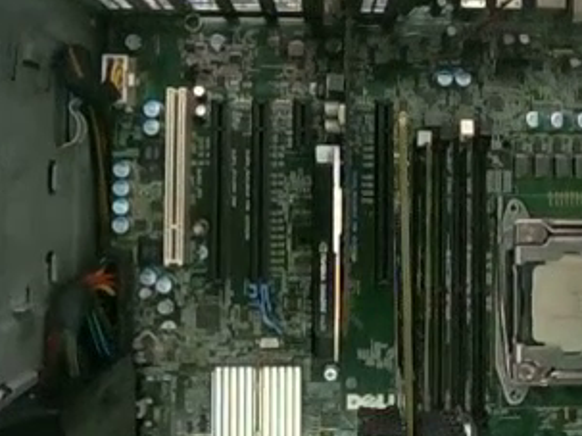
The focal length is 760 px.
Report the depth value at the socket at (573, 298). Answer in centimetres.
37.2 cm.
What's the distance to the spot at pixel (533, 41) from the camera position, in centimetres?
37.4 cm.
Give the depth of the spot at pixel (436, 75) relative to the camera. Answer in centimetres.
37.0 cm.
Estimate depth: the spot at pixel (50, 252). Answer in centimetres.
33.2 cm.
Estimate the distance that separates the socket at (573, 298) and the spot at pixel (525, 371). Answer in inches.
1.7 in.
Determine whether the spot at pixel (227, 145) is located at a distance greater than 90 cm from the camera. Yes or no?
No.
